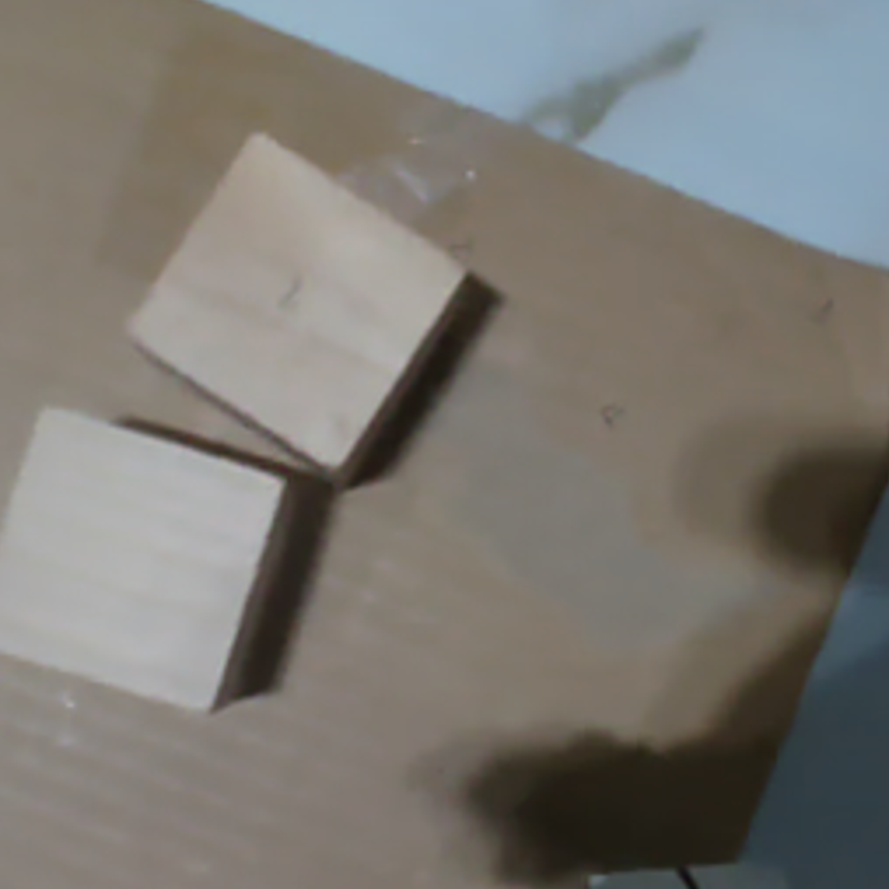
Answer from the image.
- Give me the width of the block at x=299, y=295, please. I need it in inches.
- 2.0 in.
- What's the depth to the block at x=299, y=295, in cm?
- 30.5 cm.
